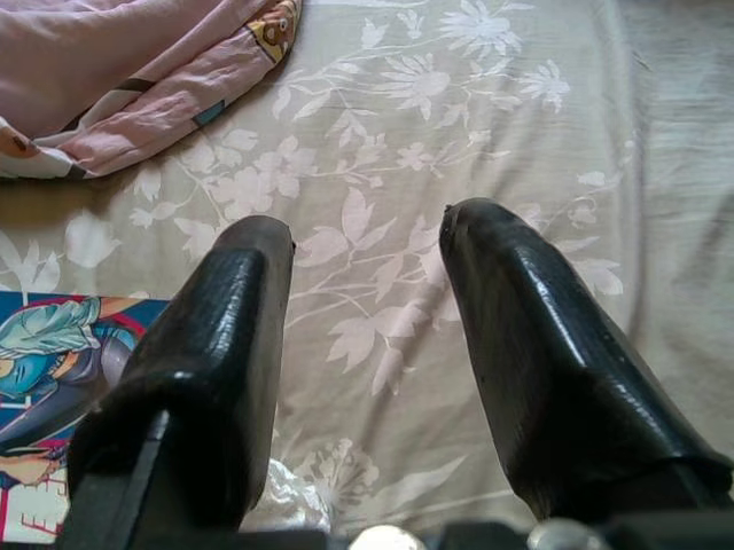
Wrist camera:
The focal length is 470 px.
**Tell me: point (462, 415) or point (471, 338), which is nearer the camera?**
point (471, 338)

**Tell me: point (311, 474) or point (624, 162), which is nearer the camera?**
point (311, 474)

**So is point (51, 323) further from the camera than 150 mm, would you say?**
yes

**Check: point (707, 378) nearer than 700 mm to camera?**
yes

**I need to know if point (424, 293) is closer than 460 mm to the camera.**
yes

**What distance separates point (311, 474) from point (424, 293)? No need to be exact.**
147 mm

